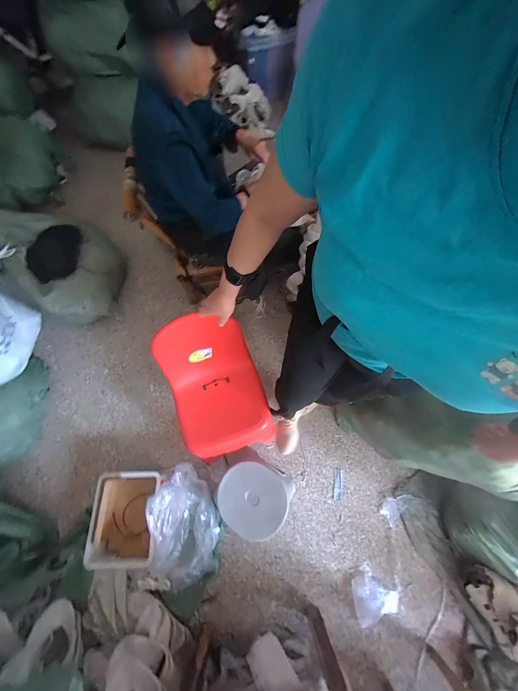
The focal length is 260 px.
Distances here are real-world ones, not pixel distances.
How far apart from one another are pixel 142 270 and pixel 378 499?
1.68m

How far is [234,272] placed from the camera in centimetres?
53.4

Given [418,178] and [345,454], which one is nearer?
[418,178]

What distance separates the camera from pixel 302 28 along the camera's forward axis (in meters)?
1.55

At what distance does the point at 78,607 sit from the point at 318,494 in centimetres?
96.6

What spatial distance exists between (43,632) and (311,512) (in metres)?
0.98

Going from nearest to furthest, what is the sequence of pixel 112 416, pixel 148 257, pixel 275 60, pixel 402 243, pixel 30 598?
pixel 402 243 < pixel 30 598 < pixel 112 416 < pixel 148 257 < pixel 275 60

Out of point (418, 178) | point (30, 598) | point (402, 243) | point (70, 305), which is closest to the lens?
point (418, 178)

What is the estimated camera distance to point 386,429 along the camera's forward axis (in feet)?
2.80

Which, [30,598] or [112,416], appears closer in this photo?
[30,598]

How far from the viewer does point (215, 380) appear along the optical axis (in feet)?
3.31

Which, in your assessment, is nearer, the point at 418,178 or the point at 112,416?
the point at 418,178

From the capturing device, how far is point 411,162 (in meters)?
0.17

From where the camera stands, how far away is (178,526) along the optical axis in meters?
1.00

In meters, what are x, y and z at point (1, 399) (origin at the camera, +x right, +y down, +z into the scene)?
(-1.116, 0.236, 1.115)

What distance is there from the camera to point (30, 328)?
3.810 feet

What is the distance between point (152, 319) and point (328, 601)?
1533 mm

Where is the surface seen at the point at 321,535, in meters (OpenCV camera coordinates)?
(0.260, 0.793, 1.073)

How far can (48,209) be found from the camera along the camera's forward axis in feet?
5.92

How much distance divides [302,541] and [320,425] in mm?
473

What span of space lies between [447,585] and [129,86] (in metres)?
3.00

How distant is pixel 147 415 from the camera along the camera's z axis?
1.28m

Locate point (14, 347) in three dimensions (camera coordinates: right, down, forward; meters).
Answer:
(-1.015, 0.009, 1.066)
